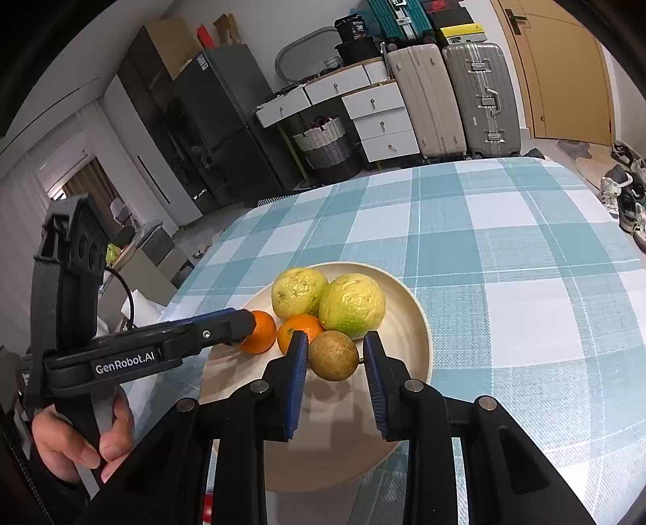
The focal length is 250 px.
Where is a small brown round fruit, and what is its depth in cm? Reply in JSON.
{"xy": [333, 356], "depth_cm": 11.5}
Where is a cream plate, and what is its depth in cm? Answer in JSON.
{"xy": [337, 444], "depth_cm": 13.8}
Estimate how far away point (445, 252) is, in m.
0.224
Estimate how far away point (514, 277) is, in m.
0.171
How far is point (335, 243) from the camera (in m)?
0.308
